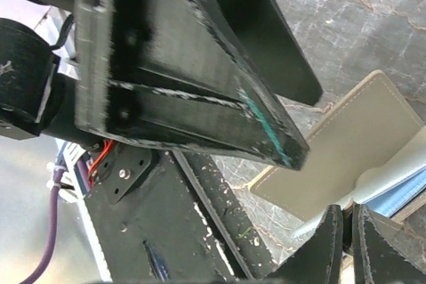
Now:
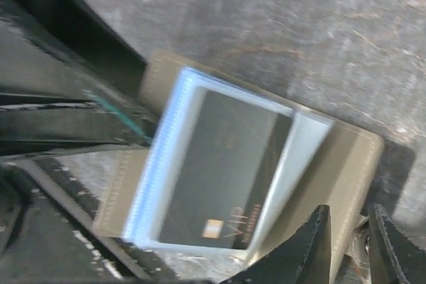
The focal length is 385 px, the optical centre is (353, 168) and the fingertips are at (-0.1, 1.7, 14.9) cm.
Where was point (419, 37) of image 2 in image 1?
out of view
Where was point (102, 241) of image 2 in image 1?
[214, 221]
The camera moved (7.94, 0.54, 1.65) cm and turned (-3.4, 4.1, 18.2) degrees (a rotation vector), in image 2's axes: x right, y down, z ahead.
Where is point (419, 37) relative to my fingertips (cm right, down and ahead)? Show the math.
Match in image 1: out of view, so can't triangulate
Depth ≈ 20.6 cm
Right of the camera = (x - centre x) · depth / focal length = (419 - 353) · 20.6 / 385 = 3.5 cm
Down from the camera = (y - centre y) · depth / focal length = (37 - 168) · 20.6 / 385 = -7.0 cm
Offset = (right, down, depth) - fingertips = (3.5, -7.0, 20.6) - (-0.1, 1.7, 14.9) = (3.6, -8.7, 5.7) cm
Would closing now pinch that exact spot? no
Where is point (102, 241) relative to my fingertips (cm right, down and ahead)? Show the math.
Match in image 1: (214, 221)
Lens distortion: small
With the camera's turn undone = (214, 221) rotated by (3.4, -4.1, -18.2) degrees = (205, 245)
Parallax in x = 205 - 102 = 103 px
Pixels from centre = 205 - 353 = -148 px
Depth = (focal length · move right - pixels from centre · move ahead) / parallax = (385 · 7.94 - (-148) · 1.65) / 103 = (3056.9 - (-244.2)) / 103 = 3301.1 / 103 = 32.0 cm
Right of the camera ≈ -21.0 cm
Down from the camera ≈ 6.2 cm
Offset = (right, down, depth) - fingertips = (-21.0, 6.2, 32.0) - (-0.1, 1.7, 14.9) = (-20.9, 4.5, 17.1) cm
Would closing now pinch that exact spot? no
